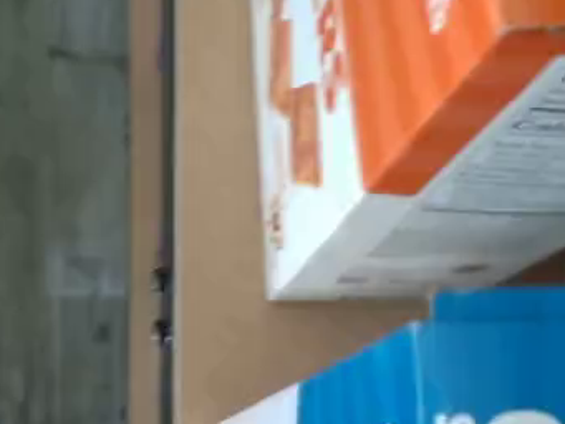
I'd like the distance from the camera to the orange carton at (471, 32). (in inches) No need to be exact.
6
The spot at pixel (216, 189) vs the spot at pixel (115, 332): is the first one nearer the camera?
Yes.
camera to the spot at pixel (62, 378) distance pls
(in inches) No need to be exact.
40
From this vantage point, how far off is the spot at pixel (82, 115), in inches? No need to be exact.
44
I want the one farther from the camera, the spot at pixel (350, 183) or the spot at pixel (47, 113).
spot at pixel (47, 113)
For this image, determine the depth of the spot at pixel (118, 206). (in inches) No need to be exact.
43
Distance between the orange carton at (471, 32) and the spot at pixel (62, 378) please
(in inches) No need to be exact.
37
